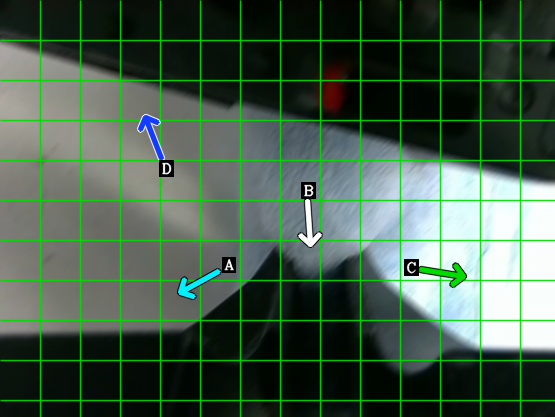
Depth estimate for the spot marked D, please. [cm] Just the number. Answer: 16.5
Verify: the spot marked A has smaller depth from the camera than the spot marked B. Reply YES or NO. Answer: NO
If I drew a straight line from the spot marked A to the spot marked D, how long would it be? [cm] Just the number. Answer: 6.2
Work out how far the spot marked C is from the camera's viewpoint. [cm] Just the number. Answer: 18.6
